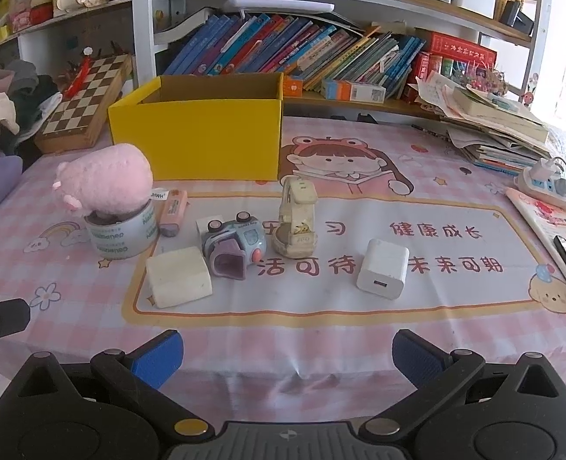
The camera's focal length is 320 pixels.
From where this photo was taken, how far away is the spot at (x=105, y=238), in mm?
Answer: 300 millimeters.
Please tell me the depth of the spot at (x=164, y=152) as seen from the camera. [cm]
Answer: 42.1 centimeters.
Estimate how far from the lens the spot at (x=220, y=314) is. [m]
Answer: 0.270 meters.
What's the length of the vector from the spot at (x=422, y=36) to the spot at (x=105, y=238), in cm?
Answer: 87.1 centimeters.
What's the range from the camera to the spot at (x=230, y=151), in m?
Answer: 0.424 meters.
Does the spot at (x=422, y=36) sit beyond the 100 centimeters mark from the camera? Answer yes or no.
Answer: No.
